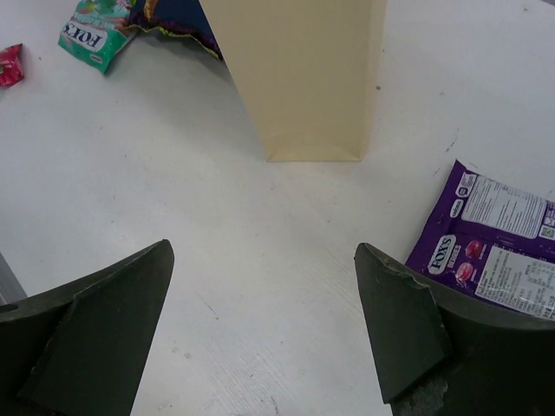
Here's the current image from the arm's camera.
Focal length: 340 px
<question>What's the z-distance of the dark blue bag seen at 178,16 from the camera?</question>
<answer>43.1 centimeters.</answer>
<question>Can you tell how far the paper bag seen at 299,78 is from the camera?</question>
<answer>26.7 centimeters.</answer>
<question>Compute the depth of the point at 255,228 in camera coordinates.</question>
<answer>38.5 centimeters.</answer>
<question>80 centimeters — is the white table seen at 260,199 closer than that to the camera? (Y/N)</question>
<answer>Y.</answer>
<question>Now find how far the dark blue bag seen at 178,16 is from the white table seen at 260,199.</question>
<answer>26.2 centimeters.</answer>
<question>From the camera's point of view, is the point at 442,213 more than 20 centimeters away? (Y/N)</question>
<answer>Y.</answer>
